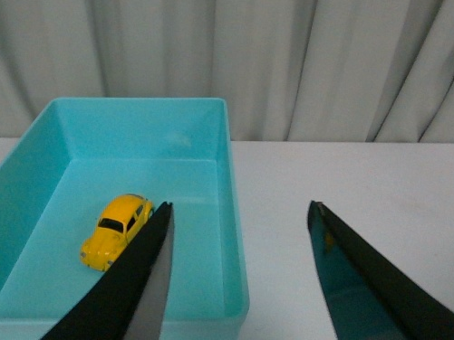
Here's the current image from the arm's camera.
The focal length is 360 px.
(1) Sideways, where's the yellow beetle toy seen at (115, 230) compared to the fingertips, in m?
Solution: Left by 0.102 m
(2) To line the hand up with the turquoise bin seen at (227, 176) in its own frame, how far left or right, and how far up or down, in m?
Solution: Right by 0.018 m / down by 0.164 m
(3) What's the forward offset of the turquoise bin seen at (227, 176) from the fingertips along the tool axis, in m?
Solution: Approx. 0.225 m
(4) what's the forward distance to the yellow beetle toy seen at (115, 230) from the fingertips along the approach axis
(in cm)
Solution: Approx. 20.2 cm
